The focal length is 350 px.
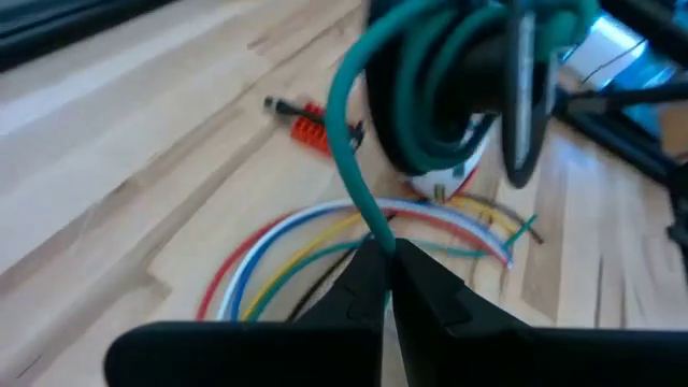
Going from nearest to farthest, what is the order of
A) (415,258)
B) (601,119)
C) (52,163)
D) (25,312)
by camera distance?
(415,258) < (25,312) < (52,163) < (601,119)

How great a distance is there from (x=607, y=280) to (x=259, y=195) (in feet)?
1.317

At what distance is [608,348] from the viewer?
3.4 centimetres

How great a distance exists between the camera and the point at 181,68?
352 mm

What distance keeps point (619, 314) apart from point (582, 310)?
5.5 centimetres

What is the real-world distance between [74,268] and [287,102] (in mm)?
225

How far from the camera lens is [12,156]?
0.830ft

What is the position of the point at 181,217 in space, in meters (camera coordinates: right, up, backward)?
(-0.130, -0.016, -0.271)

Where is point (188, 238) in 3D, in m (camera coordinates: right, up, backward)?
(-0.121, -0.031, -0.264)

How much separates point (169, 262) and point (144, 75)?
0.639 ft

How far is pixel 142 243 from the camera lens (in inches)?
9.89

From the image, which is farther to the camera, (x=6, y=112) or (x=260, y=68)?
(x=260, y=68)

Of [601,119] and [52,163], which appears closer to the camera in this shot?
[52,163]

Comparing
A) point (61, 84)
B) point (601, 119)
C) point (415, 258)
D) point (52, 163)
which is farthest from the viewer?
point (601, 119)

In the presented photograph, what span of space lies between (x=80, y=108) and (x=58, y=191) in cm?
8.4

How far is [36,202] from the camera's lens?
0.242 m

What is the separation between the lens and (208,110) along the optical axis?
0.336 m

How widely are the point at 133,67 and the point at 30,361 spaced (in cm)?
25.9

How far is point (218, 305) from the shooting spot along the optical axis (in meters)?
0.246

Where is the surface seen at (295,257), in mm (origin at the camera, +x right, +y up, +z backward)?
(-43, -49, -284)

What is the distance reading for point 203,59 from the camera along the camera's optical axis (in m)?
0.369

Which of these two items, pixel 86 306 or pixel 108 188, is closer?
pixel 86 306

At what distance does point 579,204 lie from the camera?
0.458 metres
